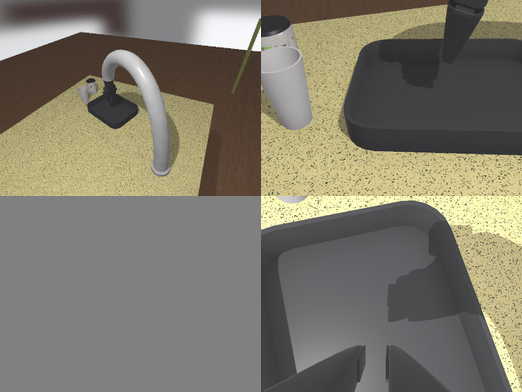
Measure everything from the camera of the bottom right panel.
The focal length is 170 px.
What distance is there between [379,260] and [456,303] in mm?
115

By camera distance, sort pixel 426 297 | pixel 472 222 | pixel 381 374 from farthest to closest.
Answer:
pixel 472 222
pixel 426 297
pixel 381 374

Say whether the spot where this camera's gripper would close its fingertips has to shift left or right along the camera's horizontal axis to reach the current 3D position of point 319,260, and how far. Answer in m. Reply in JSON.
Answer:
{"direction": "left", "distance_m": 0.082}

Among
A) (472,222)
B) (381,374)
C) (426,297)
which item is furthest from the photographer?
(472,222)

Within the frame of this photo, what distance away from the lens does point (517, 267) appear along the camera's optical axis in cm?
24.6

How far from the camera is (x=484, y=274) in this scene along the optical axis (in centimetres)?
24.0

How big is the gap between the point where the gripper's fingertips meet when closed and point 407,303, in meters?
0.101

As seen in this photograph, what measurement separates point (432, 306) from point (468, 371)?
90 mm

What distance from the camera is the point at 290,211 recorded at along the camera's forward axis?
23.2 cm

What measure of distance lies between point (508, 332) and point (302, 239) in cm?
29.0

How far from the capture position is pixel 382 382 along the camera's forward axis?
0.199 meters

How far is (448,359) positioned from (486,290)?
0.108 m

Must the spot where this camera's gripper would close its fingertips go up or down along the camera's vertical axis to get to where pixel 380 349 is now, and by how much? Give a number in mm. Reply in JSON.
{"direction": "down", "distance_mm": 21}

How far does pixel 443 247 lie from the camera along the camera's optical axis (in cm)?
21.4

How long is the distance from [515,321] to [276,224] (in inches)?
13.68

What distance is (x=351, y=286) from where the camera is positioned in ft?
0.712

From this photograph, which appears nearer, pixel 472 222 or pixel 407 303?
pixel 407 303

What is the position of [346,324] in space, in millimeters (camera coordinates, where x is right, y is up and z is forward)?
(-56, -37, 207)

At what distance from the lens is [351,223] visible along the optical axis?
0.203 m

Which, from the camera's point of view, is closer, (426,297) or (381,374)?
(381,374)

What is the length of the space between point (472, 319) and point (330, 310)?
168 millimetres

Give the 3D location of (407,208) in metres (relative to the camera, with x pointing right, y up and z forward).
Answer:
(0.020, 0.103, 0.203)

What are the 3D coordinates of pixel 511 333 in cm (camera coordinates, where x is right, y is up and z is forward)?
(16.1, -5.3, 22.7)

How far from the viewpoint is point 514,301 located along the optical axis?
0.774ft

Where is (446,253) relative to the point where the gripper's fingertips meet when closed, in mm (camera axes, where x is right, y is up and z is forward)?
(80, 97, 81)

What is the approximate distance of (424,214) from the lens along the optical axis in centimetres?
21.0
